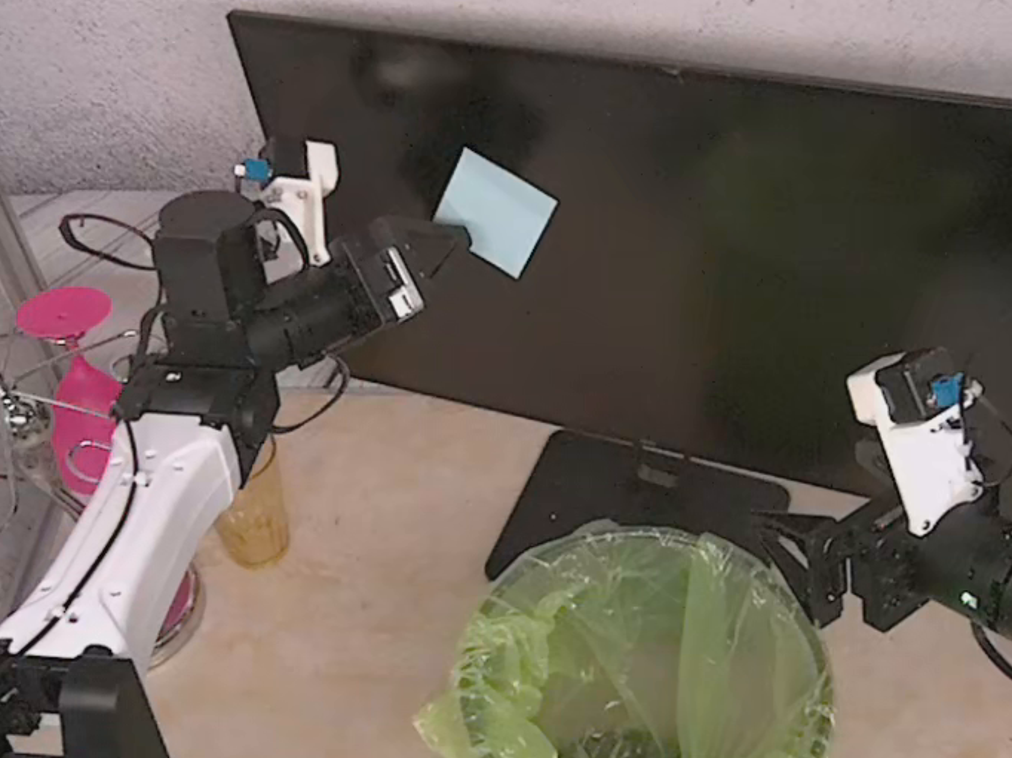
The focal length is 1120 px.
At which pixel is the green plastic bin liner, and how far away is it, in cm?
(640, 720), 87.6 cm
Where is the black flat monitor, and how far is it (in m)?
(680, 275), 1.085 m
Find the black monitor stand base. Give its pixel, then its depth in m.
(579, 479), 1.140 m
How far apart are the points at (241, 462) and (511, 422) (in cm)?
35.5
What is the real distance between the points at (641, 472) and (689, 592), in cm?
35.0
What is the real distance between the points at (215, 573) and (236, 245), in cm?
49.7
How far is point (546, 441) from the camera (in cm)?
118.1
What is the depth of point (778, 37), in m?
0.96
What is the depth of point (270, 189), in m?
0.77
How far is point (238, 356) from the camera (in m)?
0.69
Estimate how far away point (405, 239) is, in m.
0.75
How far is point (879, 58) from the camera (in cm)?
98.3
